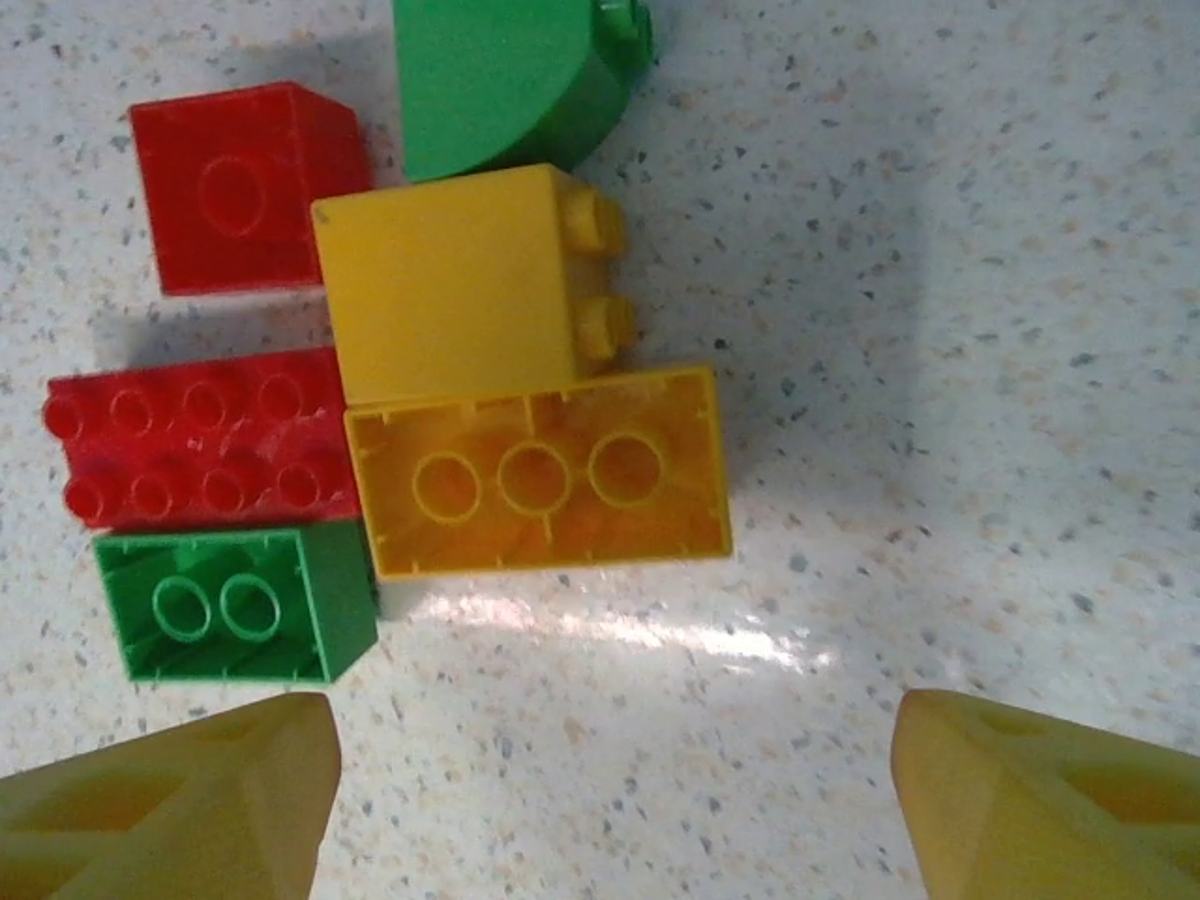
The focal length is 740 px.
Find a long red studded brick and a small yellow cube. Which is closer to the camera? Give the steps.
Long red studded brick: at (197, 447), depth: about 13.8 cm
Small yellow cube: at (450, 282), depth: about 10.9 cm
Depths: 10.9 < 13.8
Closer to the camera: small yellow cube
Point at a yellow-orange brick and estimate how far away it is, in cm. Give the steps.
Location: (539, 469)
Edges: (360, 496), (722, 460)
Apparent size = sqrt((722 - 360)^2 + (496 - 460)^2) = 364 px
Real size: about 6.3 cm
Distance from the camera = focal length * real size / apparent size = 740 * 6.3 / 364 = 12.8 cm
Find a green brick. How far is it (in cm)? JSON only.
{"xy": [235, 600], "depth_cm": 14.3}
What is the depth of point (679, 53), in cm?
12.4
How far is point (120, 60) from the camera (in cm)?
14.5
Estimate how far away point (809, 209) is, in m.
0.12
